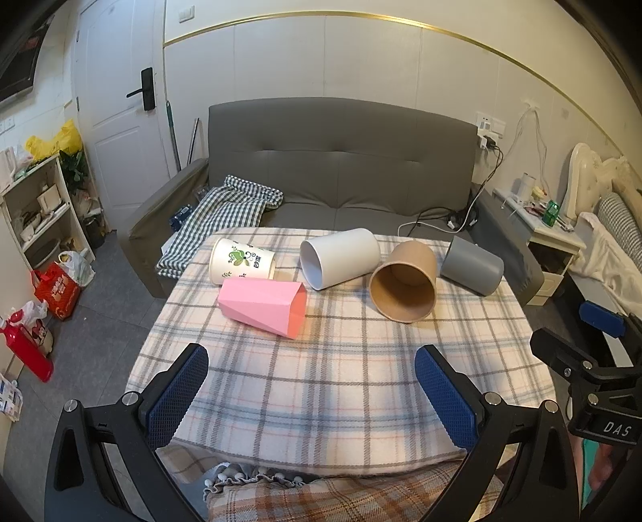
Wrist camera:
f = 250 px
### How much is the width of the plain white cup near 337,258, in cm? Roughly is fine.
7cm.

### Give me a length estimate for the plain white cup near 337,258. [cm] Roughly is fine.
12cm.

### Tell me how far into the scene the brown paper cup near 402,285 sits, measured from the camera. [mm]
355mm.

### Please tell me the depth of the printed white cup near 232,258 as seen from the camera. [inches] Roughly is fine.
12in.

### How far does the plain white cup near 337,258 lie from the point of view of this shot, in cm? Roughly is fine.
32cm.

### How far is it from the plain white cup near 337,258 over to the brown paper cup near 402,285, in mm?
116mm.

